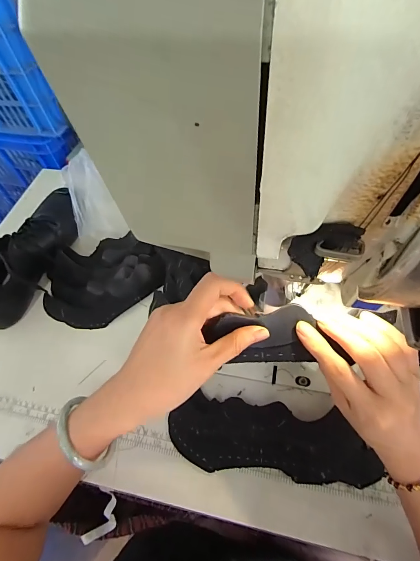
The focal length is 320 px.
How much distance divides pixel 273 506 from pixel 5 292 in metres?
0.454

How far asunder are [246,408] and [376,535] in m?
0.180

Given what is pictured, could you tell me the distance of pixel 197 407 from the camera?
0.396 m

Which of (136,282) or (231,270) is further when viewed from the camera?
(136,282)

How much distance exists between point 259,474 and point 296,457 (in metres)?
0.049

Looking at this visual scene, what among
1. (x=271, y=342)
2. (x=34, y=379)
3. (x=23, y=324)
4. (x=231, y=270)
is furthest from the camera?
(x=23, y=324)

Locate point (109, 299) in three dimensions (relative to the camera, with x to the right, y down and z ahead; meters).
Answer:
(-0.160, 0.030, 0.498)

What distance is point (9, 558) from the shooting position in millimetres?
277

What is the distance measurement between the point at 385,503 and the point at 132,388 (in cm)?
31.9

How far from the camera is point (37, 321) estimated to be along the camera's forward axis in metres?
0.496

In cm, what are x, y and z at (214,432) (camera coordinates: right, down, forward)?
(0.5, 18.1, 37.5)

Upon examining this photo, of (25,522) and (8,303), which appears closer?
(25,522)

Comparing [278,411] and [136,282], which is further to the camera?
[136,282]

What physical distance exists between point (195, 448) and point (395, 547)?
0.226 meters

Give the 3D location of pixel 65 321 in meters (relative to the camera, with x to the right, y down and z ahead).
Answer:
(-0.227, 0.064, 0.495)

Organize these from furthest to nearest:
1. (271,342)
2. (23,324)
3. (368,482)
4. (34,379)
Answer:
(23,324) → (34,379) → (368,482) → (271,342)

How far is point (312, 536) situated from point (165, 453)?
7.18 inches

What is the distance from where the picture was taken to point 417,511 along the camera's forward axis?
273mm

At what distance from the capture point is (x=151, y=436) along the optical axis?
0.398 meters

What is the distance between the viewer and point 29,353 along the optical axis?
47.2 cm

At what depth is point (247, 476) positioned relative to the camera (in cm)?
36.7

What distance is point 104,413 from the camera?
9.49 inches

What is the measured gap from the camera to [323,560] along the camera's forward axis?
0.466m
